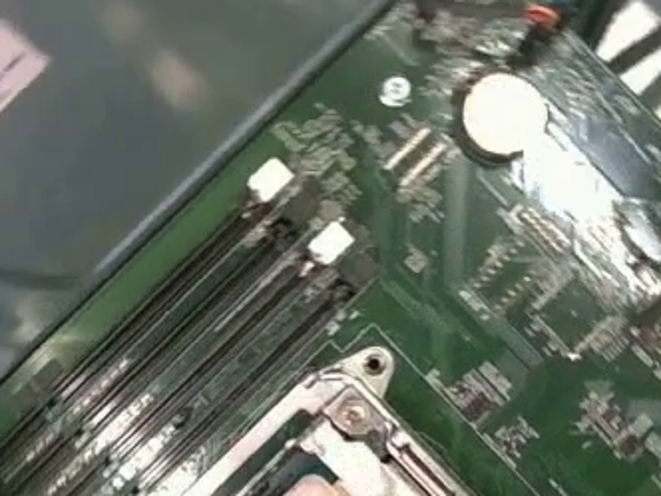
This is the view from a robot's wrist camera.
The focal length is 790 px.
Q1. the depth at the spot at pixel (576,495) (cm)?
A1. 20.1cm

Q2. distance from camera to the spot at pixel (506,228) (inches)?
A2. 8.1in

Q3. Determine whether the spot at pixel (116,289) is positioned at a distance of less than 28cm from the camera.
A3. yes

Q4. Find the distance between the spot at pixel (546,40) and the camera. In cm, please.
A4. 21.0cm

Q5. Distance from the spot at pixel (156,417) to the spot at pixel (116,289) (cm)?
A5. 3.5cm

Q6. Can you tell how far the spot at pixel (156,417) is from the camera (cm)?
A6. 20.0cm

